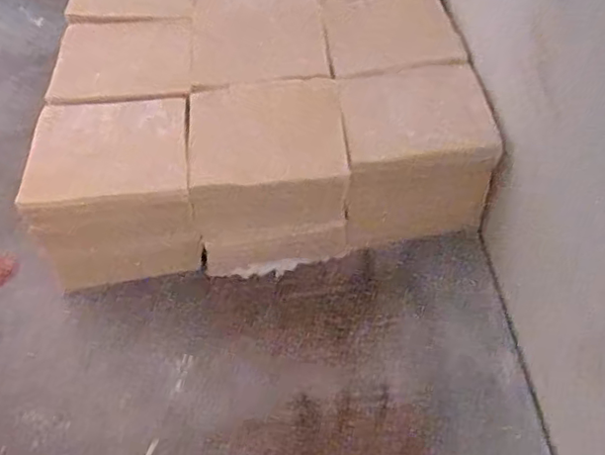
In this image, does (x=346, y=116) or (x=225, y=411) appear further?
(x=346, y=116)

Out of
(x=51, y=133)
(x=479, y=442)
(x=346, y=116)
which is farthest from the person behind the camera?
(x=346, y=116)

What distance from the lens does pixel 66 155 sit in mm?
313

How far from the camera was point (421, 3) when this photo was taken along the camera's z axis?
37.3 cm

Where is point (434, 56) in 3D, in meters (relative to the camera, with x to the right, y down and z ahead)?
(0.076, -0.098, 0.352)

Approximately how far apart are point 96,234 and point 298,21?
0.585ft

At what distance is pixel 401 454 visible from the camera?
29.1 centimetres

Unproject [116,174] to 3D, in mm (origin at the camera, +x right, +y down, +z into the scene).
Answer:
(-94, -27, 308)

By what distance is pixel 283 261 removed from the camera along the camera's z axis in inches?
13.73

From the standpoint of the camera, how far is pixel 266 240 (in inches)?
13.13

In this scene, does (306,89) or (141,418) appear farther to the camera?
(306,89)

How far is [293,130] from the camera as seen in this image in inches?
13.21

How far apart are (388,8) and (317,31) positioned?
48 mm

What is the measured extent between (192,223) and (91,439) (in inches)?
4.59

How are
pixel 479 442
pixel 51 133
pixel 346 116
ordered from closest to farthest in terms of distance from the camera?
pixel 479 442, pixel 51 133, pixel 346 116

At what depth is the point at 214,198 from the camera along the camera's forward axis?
306 mm

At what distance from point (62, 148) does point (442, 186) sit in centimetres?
20.0

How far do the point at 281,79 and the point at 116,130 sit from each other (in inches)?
3.75

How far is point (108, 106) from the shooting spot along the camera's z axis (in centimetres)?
33.4

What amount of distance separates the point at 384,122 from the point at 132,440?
0.22 m

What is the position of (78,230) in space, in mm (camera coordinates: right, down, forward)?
(-115, 2, 314)

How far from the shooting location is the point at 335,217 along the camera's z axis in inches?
12.87

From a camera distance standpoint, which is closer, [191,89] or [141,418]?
[141,418]
